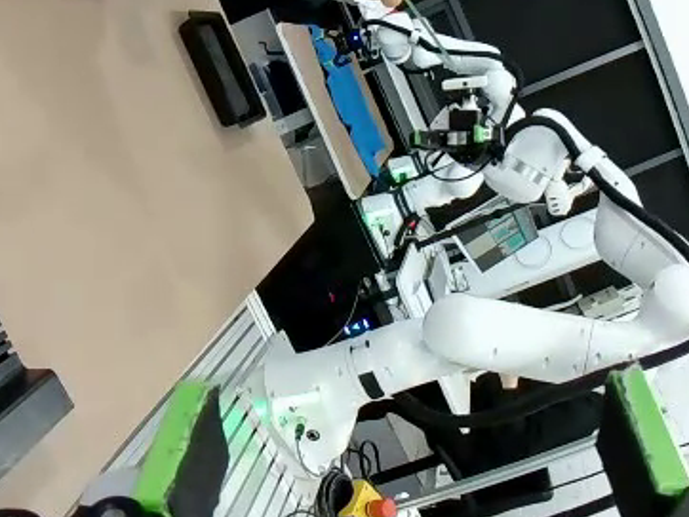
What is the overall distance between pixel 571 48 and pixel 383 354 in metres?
4.189

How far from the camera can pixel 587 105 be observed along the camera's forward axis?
4.694 meters

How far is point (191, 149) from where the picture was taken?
0.866m

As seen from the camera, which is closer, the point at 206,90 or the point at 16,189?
the point at 16,189

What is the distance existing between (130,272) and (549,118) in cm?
75.5

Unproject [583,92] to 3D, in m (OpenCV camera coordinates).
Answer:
(1.718, -1.195, 4.667)

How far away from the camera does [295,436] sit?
1.070m

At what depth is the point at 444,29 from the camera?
4.681m

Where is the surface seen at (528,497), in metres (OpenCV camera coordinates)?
(0.761, 1.034, 2.760)

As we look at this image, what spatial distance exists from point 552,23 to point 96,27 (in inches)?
174.95

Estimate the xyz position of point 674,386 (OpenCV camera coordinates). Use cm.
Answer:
(205.2, 84.6, 395.1)

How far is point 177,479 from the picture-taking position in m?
0.119

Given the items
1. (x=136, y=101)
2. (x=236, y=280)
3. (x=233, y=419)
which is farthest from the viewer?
(x=233, y=419)

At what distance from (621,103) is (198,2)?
14.077ft

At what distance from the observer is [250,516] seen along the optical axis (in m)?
0.910

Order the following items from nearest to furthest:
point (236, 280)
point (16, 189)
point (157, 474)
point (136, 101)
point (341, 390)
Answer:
point (157, 474), point (16, 189), point (136, 101), point (236, 280), point (341, 390)

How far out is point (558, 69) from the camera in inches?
182.90

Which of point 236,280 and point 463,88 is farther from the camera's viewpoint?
point 463,88

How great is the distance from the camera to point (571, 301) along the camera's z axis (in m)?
4.897

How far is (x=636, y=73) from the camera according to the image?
4.554 metres

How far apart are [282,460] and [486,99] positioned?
695 millimetres

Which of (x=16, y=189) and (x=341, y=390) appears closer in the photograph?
(x=16, y=189)

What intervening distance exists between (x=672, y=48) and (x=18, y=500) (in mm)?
4716
